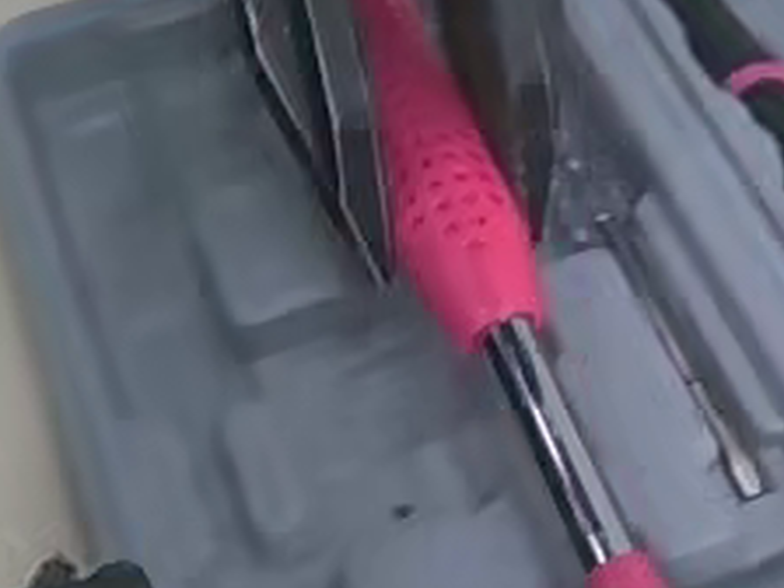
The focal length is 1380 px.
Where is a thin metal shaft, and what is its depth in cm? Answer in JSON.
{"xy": [593, 519], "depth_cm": 21.8}
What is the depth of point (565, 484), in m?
0.221
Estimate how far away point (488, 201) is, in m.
0.230
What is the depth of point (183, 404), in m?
0.237
